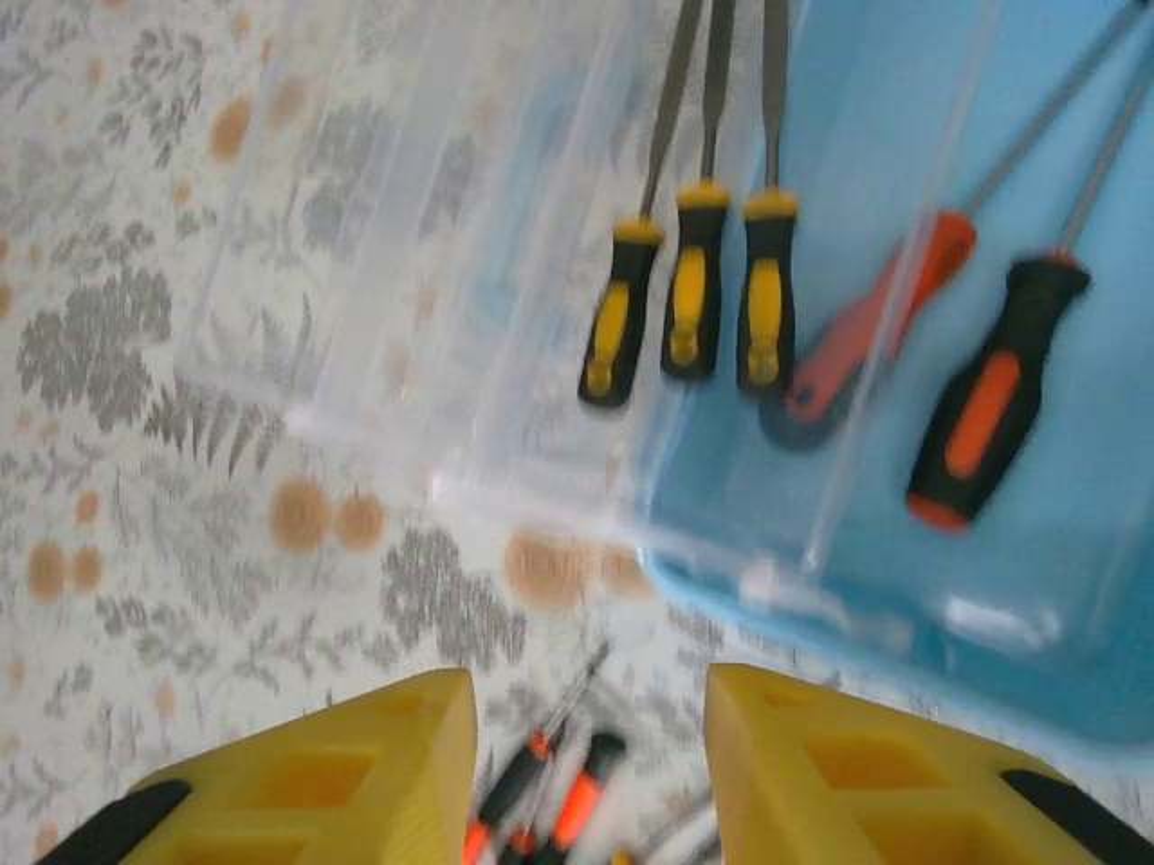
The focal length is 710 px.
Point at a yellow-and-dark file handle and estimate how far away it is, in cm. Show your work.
Position in the image: (619, 325)
Edges: (601, 405), (641, 218)
Apparent size = √((641 − 601)² + (405 − 218)²) = 191 px
Actual size ≈ 5.9 cm
Depth = focal length × actual size ÷ apparent size = 710 × 5.9 ÷ 191 = 21.9 cm
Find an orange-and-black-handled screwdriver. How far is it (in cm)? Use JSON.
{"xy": [606, 746], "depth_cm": 28.4}
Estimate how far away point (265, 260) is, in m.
0.40
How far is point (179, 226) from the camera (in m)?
0.43
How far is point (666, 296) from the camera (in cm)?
22.1
